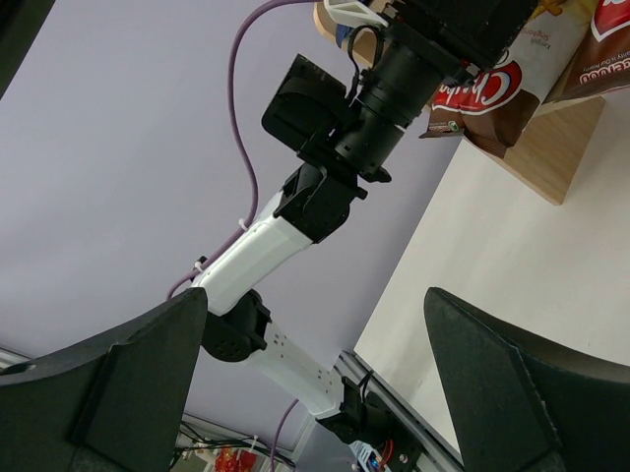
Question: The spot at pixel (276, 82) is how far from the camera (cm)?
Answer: 88.4

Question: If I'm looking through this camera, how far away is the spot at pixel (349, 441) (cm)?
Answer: 65.3

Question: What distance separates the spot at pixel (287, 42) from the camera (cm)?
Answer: 88.2

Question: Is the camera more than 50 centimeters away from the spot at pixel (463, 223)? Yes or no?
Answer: Yes

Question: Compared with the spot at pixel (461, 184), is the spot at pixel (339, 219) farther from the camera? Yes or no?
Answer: No

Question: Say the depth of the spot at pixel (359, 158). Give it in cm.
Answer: 34.9

